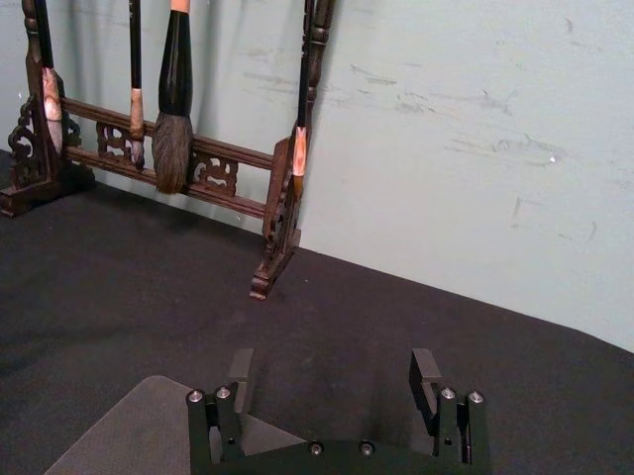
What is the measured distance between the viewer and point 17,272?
0.979 feet

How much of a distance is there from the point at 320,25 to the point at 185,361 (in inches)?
9.57

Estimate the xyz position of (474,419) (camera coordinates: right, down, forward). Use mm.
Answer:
(56, 64, 136)

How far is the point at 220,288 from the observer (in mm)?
325

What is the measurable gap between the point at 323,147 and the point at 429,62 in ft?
0.367

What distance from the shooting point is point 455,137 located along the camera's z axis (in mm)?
320

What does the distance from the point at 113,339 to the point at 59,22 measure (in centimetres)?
33.1

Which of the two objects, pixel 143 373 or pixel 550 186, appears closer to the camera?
pixel 143 373

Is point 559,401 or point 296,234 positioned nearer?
point 559,401

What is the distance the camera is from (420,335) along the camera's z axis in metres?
0.317

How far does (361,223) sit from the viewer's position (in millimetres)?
376

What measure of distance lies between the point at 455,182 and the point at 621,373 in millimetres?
207

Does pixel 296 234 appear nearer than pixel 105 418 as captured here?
No

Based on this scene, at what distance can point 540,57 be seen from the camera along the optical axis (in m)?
0.280

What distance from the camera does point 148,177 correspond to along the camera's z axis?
1.154 feet

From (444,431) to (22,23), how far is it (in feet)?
1.739

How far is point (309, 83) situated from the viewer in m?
0.280

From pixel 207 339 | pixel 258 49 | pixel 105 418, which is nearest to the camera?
pixel 105 418

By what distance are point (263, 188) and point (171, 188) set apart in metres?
0.094

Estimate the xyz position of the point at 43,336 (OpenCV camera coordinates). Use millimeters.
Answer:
(-176, 65, 251)

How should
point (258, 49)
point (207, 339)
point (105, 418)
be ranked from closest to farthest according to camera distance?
point (105, 418)
point (207, 339)
point (258, 49)

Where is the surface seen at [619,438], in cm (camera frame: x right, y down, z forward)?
(20.6, 13.6, 26.2)

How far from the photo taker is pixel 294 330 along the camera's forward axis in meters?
0.298
